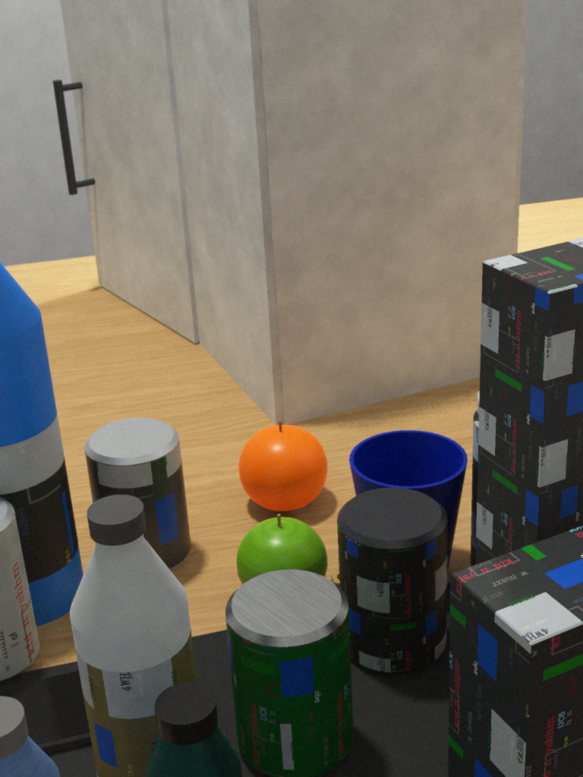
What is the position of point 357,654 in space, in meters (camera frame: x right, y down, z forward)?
(0.045, 0.184, 0.770)

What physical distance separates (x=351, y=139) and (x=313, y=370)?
0.227 meters

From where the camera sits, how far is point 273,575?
2.270ft

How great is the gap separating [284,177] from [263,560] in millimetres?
373

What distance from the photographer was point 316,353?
1.095 metres

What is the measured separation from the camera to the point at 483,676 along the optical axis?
1.681 feet

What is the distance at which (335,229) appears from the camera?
41.34 inches

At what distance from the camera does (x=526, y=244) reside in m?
1.563

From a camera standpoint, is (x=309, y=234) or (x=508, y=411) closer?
(x=508, y=411)

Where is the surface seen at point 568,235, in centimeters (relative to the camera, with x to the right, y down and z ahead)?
(39.4, -21.8, 158.9)

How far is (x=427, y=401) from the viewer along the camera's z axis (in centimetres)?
114.5

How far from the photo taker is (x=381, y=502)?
76.2 cm

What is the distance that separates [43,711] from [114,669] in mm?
171

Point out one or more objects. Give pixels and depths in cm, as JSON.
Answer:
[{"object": "bottle", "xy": [127, 637], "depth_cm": 59.0}]

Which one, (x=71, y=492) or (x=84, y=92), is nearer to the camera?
(x=71, y=492)

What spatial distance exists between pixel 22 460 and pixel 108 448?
0.291 feet

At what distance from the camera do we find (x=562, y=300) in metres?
0.538

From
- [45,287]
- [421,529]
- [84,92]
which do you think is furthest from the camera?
[45,287]
